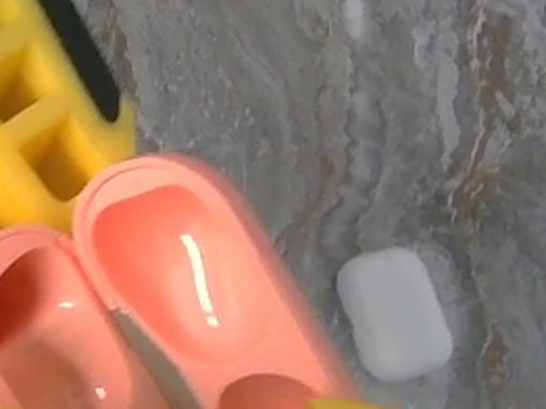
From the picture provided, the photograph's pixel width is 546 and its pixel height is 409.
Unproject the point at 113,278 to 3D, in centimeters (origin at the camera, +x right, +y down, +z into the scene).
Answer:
(-2.0, 0.9, 10.2)

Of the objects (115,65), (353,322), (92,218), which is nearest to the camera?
(92,218)

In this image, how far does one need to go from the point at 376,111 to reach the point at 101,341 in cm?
36.2

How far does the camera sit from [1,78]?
11.0 centimetres

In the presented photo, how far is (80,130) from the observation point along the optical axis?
114 millimetres

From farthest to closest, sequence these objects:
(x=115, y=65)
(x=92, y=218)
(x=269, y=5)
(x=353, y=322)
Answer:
(x=269, y=5) > (x=115, y=65) > (x=353, y=322) > (x=92, y=218)

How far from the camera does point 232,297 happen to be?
0.103 meters

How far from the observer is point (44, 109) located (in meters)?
0.111

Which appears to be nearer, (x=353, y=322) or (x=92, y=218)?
(x=92, y=218)

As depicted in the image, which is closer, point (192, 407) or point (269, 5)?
point (192, 407)

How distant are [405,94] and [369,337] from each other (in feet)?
0.470

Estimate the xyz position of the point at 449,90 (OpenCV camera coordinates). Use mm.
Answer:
(97, -64, 468)

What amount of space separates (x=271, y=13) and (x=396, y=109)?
0.287ft

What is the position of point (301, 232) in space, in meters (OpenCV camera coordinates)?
(0.013, 0.014, 0.416)

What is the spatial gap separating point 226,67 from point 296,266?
11.3 centimetres

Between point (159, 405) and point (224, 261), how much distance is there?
2.2 centimetres

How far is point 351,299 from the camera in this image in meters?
0.395

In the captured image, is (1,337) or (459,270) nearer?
(1,337)

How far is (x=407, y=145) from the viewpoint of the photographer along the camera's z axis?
0.449 m

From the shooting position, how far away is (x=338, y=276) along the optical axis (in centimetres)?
40.2

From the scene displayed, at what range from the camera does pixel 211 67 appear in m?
0.436

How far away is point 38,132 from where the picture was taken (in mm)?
110
